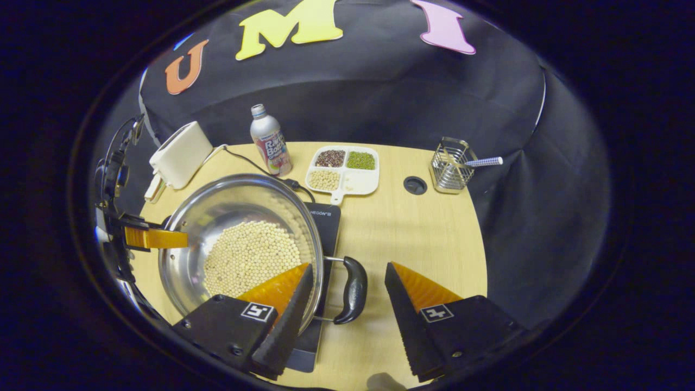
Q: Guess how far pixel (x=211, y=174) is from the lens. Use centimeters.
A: I'd say 43cm.
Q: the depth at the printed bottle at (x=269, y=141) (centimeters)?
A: The depth is 31cm.
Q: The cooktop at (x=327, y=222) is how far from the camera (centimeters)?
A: Approximately 26cm.
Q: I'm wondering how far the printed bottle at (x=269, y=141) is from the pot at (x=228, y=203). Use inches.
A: That's roughly 6in.
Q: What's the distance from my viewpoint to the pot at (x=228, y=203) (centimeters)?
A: 24cm, roughly.
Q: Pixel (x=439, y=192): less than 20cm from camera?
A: no
